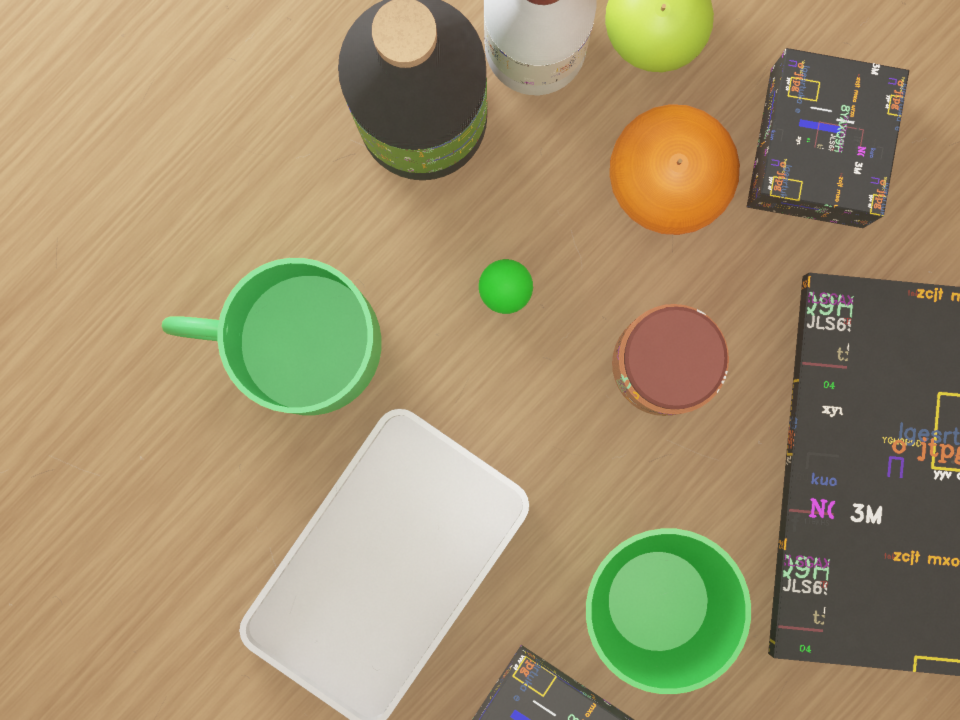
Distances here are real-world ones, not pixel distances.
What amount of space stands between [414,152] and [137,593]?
12.78 inches

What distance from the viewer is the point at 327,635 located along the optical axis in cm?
144.4

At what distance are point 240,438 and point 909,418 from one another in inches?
15.23

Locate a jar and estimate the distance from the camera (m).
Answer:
[670,360], 1.348 m

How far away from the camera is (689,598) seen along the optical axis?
4.733 feet

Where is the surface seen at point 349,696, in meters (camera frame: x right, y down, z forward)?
(-0.076, 0.196, 1.443)

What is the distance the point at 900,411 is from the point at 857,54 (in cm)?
21.3

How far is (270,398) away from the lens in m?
1.445

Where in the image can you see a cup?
[668, 611]

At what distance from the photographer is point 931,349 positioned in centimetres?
142.0

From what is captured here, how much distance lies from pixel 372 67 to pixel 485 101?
0.127 meters

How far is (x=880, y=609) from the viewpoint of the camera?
1.415 metres

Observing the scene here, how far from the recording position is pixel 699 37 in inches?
55.60

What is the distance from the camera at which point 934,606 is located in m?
1.415

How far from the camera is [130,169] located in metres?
1.457

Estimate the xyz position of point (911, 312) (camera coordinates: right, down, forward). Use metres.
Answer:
(0.247, -0.027, 1.421)
